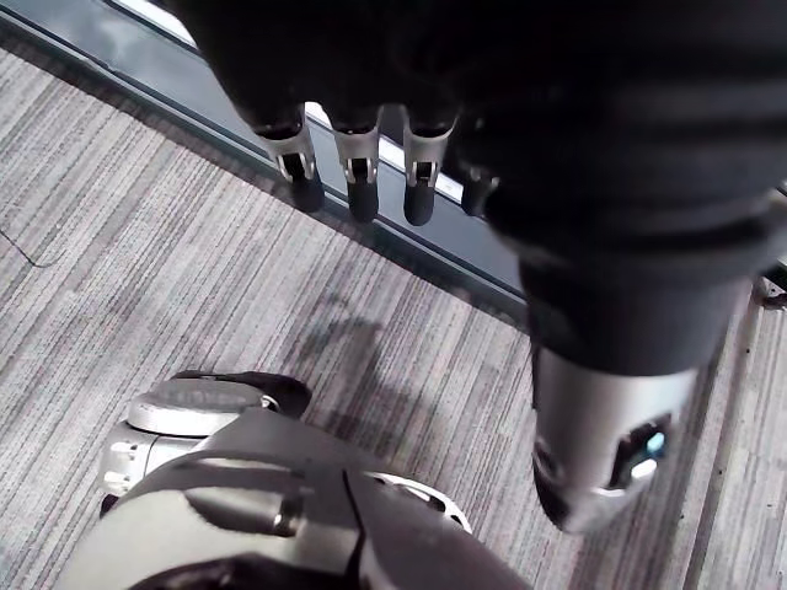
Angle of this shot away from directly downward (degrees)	15°
